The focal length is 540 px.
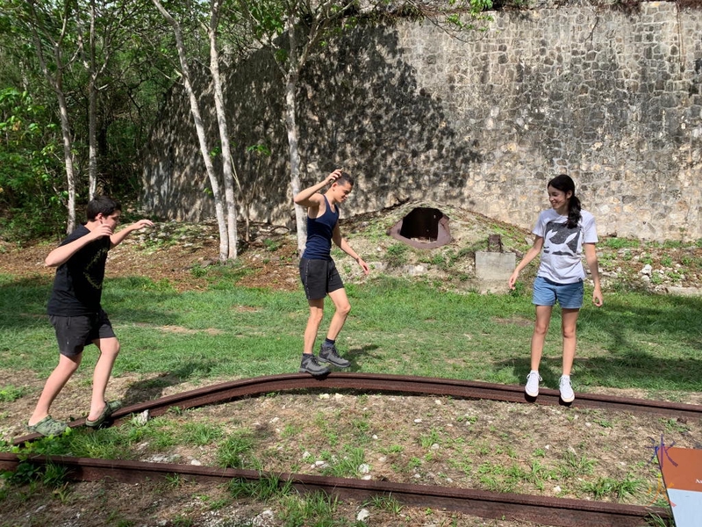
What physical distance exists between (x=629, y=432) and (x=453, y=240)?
8077 mm

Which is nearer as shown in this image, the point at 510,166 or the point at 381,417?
the point at 381,417

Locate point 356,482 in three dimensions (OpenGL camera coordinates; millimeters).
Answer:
(36, -1387, -3426)

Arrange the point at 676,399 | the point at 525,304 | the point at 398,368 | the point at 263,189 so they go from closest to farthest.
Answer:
1. the point at 676,399
2. the point at 398,368
3. the point at 525,304
4. the point at 263,189

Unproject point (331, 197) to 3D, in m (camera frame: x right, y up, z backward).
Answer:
(-0.18, 0.61, -5.02)

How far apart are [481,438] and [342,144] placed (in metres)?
11.2

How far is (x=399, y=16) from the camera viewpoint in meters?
13.8

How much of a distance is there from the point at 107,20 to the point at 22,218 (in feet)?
21.6

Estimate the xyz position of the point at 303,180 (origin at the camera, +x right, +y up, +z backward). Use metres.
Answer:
(-1.31, 2.27, -14.83)

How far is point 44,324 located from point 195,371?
3667 mm

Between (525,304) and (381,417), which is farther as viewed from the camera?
(525,304)

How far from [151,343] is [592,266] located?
5337mm

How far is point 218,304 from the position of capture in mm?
9773

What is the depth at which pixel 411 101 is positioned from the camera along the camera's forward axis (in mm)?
13859

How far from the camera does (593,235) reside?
4473 millimetres

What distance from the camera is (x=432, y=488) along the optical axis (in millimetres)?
3357

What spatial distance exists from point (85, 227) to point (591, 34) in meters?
12.8

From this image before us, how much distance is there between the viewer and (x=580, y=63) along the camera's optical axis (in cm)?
1292

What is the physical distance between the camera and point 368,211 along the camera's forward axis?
1438 cm

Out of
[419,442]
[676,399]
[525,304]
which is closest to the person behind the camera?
[419,442]

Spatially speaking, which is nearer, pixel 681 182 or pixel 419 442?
pixel 419 442

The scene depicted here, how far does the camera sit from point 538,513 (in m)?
3.20

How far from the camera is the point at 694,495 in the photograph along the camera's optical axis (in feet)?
10.8
